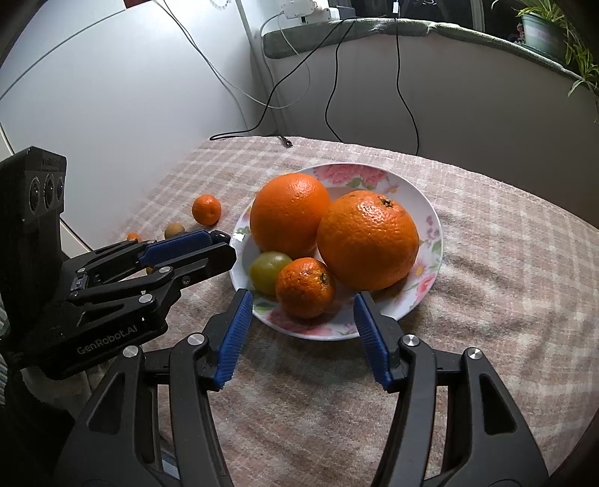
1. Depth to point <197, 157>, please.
Approximately 0.41 m
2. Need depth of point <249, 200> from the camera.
Approximately 0.29 m
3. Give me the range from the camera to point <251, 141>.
Approximately 0.39 m
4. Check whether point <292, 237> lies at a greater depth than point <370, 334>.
Yes
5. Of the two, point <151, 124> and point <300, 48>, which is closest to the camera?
Point <151, 124>
